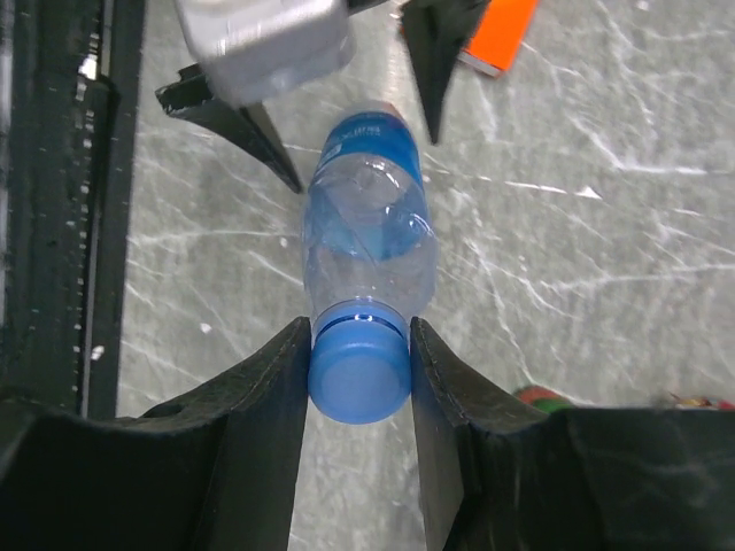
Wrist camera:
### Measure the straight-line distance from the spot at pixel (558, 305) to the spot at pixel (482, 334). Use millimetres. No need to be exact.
82

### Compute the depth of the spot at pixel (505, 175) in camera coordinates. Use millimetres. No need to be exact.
424

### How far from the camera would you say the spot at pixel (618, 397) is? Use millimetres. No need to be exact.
475

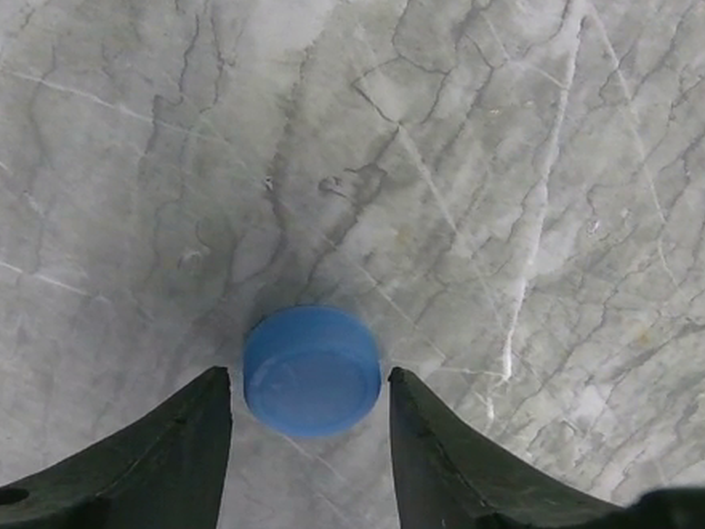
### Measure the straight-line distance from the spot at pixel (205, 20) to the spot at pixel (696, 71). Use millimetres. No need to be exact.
94

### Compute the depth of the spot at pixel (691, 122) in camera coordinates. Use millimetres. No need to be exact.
133

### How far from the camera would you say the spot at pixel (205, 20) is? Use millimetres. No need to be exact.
110

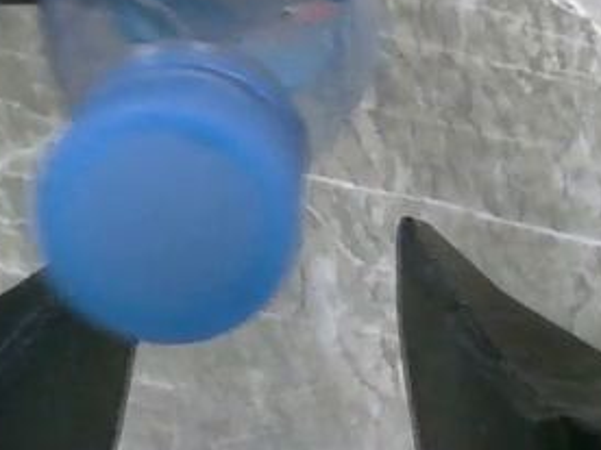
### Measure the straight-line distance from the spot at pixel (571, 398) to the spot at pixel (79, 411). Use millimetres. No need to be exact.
61

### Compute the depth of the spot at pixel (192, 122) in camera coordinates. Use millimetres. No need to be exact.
98

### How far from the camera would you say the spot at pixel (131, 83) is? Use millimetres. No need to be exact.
102

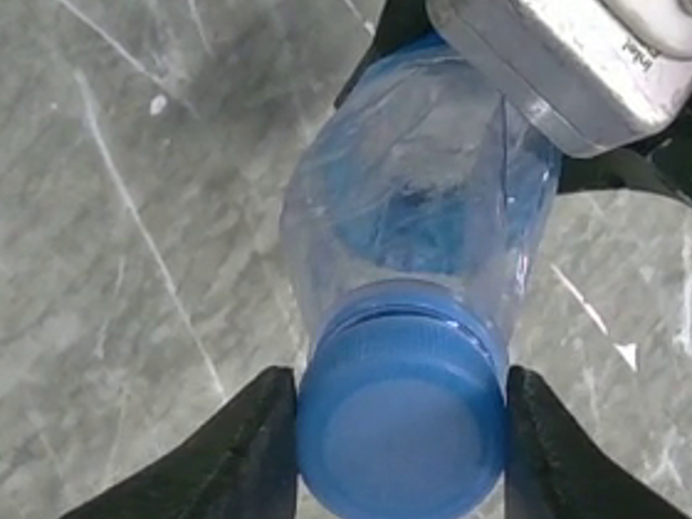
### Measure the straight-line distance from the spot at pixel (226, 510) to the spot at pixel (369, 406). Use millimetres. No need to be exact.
42

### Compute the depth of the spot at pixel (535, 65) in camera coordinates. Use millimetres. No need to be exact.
153

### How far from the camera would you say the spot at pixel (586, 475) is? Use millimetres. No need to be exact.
97

